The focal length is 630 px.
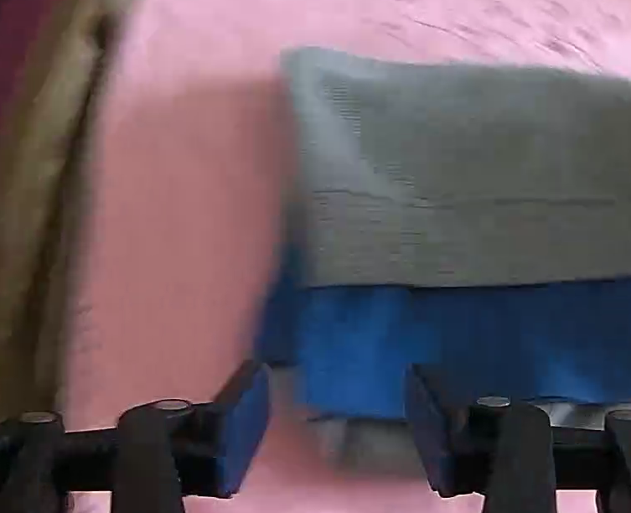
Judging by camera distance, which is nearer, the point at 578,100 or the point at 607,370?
the point at 607,370

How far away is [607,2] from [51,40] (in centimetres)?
41.1

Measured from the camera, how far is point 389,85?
31.9 cm

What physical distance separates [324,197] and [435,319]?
7.0cm

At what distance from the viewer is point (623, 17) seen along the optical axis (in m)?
0.428

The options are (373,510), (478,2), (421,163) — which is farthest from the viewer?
(478,2)

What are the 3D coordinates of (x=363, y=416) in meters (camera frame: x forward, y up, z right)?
(0.232, -0.060, 0.018)

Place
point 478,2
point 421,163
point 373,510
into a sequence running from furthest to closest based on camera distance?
point 478,2, point 421,163, point 373,510

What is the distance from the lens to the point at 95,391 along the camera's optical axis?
236mm

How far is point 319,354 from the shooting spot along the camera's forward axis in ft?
0.785

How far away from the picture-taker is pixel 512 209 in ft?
0.925

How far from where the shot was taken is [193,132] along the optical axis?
31.9 centimetres

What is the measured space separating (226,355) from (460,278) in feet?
0.337

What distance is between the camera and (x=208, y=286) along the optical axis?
0.890 ft

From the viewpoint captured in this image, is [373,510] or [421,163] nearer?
[373,510]

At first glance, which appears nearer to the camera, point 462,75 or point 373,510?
point 373,510

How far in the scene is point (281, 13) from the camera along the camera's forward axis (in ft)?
1.242

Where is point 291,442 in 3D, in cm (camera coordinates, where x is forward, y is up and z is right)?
(23.6, -7.2, -1.0)

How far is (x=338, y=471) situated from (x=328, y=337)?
0.172 ft

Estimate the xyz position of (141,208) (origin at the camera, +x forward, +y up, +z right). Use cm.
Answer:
(29.0, 2.2, -8.3)

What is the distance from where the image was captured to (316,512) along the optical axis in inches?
8.78

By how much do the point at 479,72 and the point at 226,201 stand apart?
157 mm

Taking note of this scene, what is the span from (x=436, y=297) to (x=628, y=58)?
0.273m
